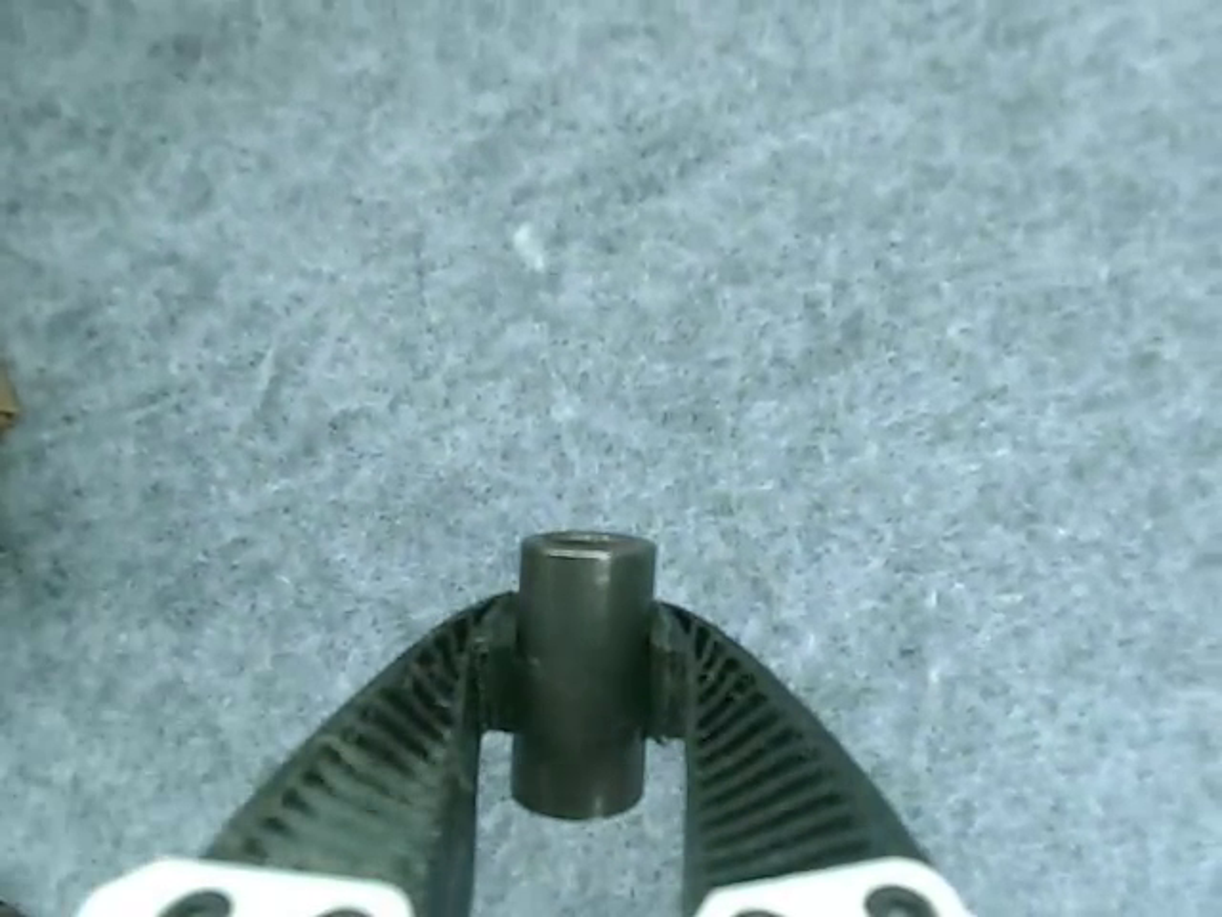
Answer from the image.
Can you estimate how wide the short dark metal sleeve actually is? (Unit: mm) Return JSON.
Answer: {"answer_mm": 17}
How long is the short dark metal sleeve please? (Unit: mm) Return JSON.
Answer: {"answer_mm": 38}
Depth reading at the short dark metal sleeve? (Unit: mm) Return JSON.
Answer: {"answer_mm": 112}
